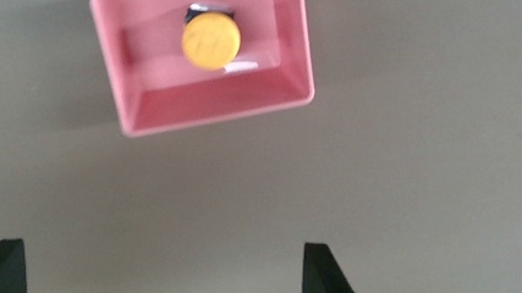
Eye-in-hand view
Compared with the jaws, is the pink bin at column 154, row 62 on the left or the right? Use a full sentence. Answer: In this image, the pink bin at column 154, row 62 sits on the gripper's left.
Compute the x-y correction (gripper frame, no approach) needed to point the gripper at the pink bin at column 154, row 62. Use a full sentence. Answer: The alignment correction needed for the pink bin at column 154, row 62 in the tool frame is 2.6 centimetres to the left and 4.8 centimetres up.
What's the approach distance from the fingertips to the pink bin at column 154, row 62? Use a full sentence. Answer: For the fingertips to be even with the pink bin at column 154, row 62, the arm must advance 24.9 centimetres.
